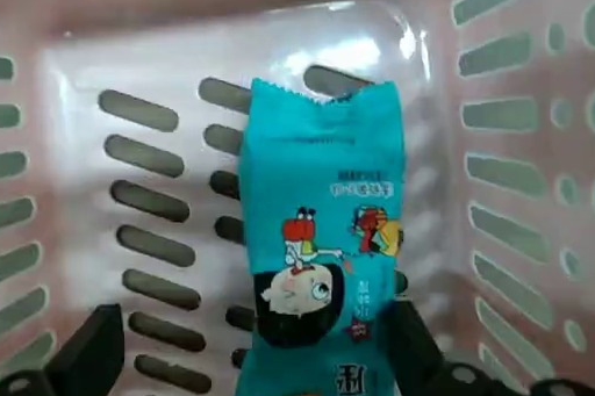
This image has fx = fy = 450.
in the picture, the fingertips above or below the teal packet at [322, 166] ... Below
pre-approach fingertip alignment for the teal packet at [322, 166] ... Right by 21 millimeters, up by 50 millimeters
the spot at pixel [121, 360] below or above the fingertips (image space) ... Below
